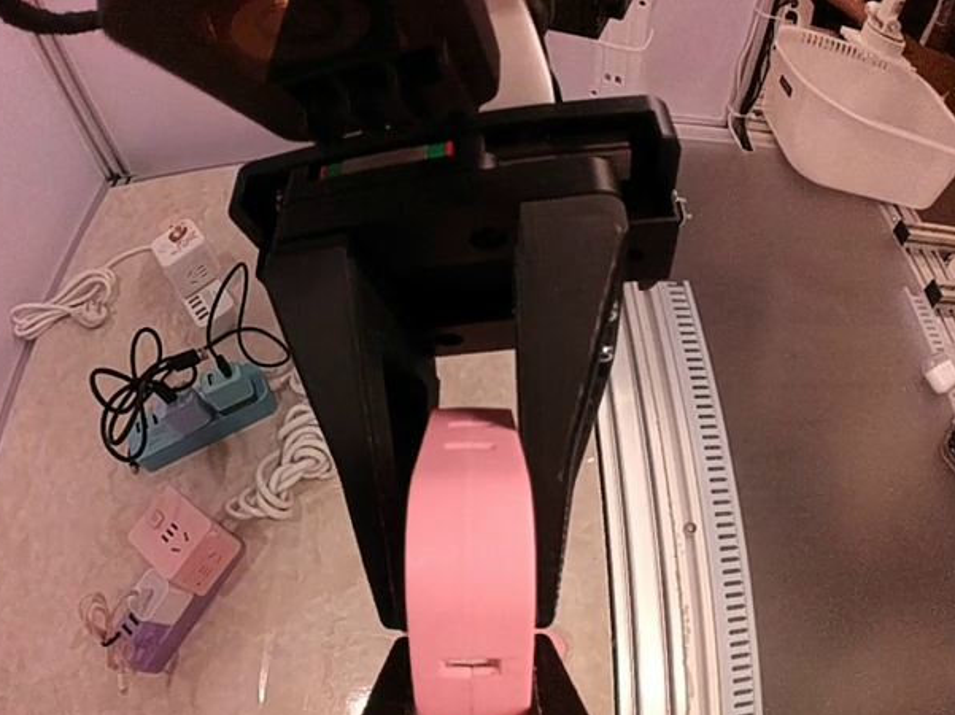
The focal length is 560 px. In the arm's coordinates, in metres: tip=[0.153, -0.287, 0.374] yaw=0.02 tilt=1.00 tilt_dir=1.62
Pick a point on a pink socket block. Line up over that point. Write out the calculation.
Pink socket block: pixel (469, 539)
Spot straight below the gripper: (469, 658)
Offset right in the picture ≈ 0.001 m
Offset up in the picture ≈ 0.015 m
Picture right, in the arm's axes = (cos(yaw), sin(yaw)) = (cos(0.02), sin(0.02)) = (1.000, 0.020)
Picture up, in the arm's axes = (-sin(yaw), cos(yaw)) = (-0.020, 1.000)
Move = offset right * picture right + offset up * picture up = 0.001 * (1.000, 0.020) + 0.015 * (-0.020, 1.000) = (0.001, 0.015) m
Target = tip + move = (0.153, -0.287) + (0.001, 0.015) = (0.154, -0.272) m
Length of the move = sqrt(0.001^2 + 0.015^2) = 0.015 m
Lined up to begin with (within 0.02 m)? 0.015 < 0.02, so yes
